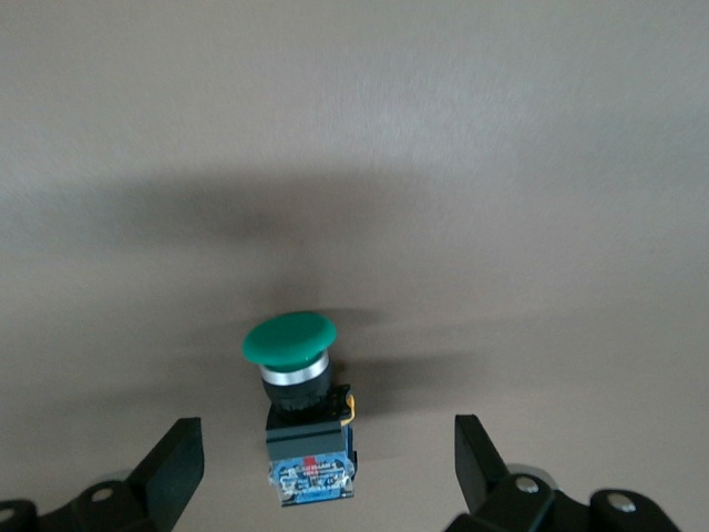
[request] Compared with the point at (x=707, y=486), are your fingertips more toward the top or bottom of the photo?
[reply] top
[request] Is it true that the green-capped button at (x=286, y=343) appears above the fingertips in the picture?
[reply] yes
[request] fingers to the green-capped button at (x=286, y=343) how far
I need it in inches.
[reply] 1.4in
